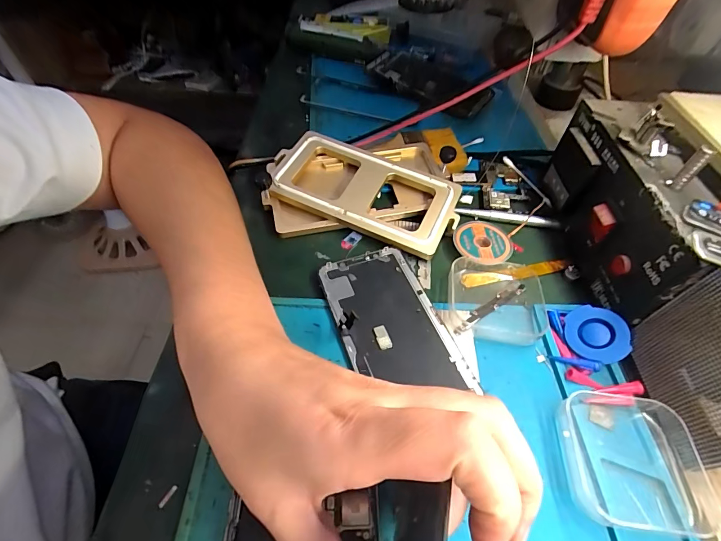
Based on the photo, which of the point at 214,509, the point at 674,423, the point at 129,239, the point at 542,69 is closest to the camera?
the point at 214,509

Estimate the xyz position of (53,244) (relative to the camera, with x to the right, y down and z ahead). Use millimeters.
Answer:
(-1101, -94, 1291)

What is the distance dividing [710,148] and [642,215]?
1.70 inches

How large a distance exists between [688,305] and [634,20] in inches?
6.32

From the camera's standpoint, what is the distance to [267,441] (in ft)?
0.45

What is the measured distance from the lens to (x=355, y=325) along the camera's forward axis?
23.3 centimetres

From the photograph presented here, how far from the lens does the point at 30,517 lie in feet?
0.85

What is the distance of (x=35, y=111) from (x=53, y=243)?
4.596 ft

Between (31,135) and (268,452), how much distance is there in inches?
9.25

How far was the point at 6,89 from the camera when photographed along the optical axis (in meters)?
0.21

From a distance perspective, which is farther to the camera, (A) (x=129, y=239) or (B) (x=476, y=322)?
(A) (x=129, y=239)

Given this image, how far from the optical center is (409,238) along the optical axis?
0.28 metres

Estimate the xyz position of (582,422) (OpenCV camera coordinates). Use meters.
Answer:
(0.127, 0.087, 0.206)

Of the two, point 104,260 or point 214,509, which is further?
point 104,260

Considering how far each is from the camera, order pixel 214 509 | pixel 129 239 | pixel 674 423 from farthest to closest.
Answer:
1. pixel 129 239
2. pixel 674 423
3. pixel 214 509

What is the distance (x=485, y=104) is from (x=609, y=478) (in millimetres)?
387

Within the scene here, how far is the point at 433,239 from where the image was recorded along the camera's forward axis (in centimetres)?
27.8

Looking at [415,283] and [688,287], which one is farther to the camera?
[415,283]

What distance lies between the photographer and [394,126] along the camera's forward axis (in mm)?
305

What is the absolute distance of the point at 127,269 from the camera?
1.21m

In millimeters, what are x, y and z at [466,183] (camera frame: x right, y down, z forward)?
(100, -82, 338)

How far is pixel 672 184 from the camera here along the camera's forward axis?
0.21 meters

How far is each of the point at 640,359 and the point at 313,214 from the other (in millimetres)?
248
